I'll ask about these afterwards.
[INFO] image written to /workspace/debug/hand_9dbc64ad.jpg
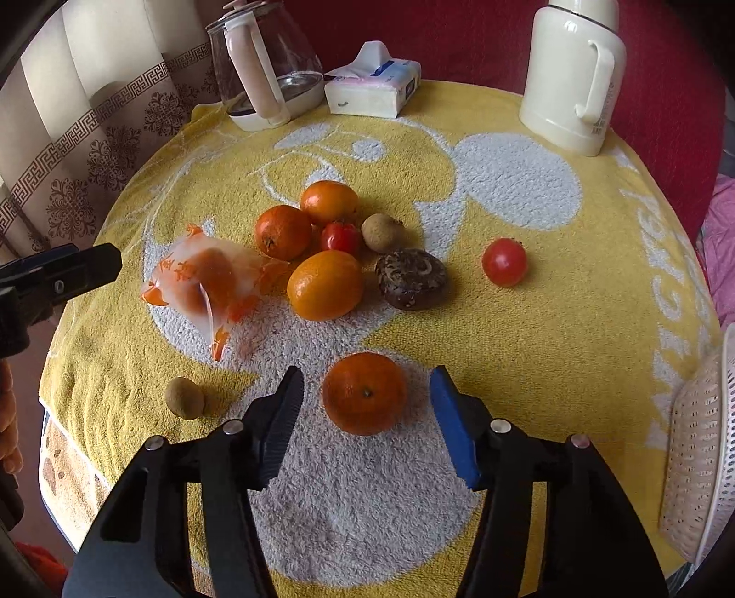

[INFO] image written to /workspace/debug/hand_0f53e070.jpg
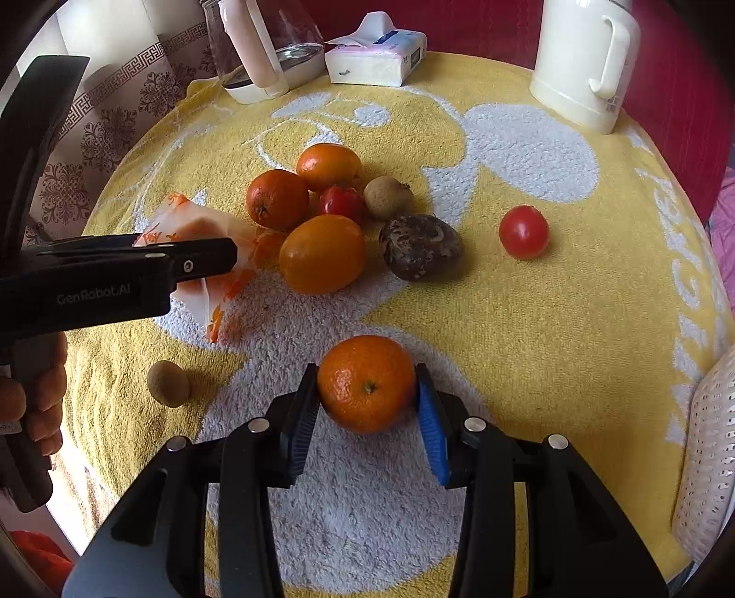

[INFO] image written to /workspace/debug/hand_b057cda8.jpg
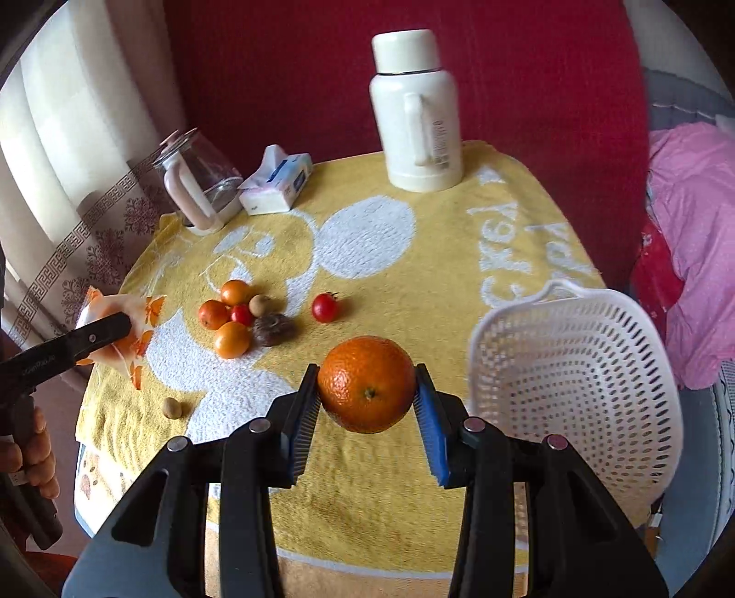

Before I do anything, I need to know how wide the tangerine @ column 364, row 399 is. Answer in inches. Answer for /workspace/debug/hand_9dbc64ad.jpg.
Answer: I'd say 1.6 inches.
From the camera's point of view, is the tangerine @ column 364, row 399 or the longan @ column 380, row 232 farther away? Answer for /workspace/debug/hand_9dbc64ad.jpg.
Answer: I'd go with the longan.
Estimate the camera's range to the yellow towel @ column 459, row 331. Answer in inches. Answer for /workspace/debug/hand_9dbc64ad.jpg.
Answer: Depth: 6.2 inches.
